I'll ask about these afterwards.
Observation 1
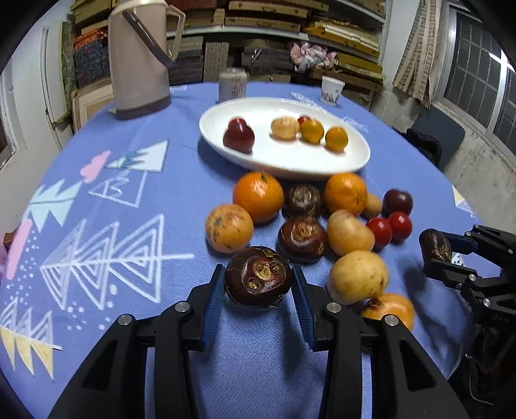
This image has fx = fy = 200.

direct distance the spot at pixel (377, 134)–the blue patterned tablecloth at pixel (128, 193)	52.0 cm.
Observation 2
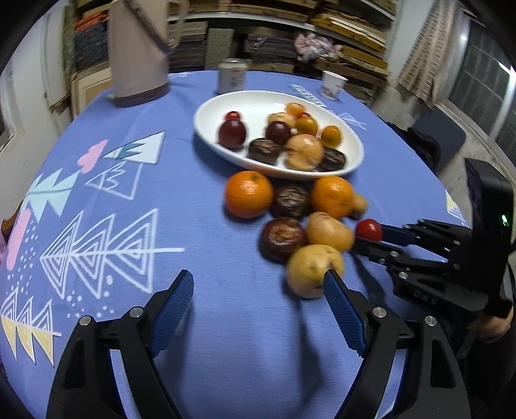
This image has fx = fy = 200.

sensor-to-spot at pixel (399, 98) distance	113.7 cm.
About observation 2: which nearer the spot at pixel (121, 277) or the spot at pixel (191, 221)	The spot at pixel (121, 277).
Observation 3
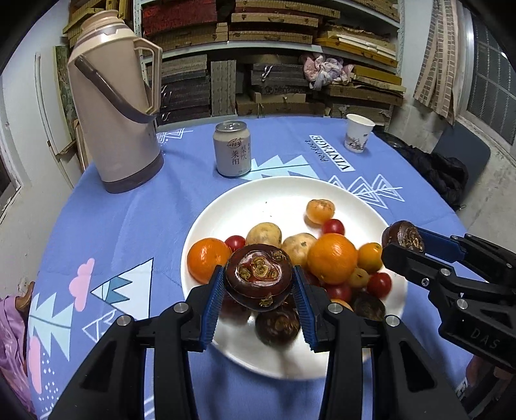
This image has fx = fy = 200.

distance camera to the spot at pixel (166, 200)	30.9 cm.
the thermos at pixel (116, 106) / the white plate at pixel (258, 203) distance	28.4 cm.
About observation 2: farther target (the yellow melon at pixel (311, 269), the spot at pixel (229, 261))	The spot at pixel (229, 261).
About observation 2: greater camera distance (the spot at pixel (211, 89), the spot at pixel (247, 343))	The spot at pixel (211, 89).
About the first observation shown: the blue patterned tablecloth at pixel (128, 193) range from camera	19.5 cm.
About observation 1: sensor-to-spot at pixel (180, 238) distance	16.4 cm.
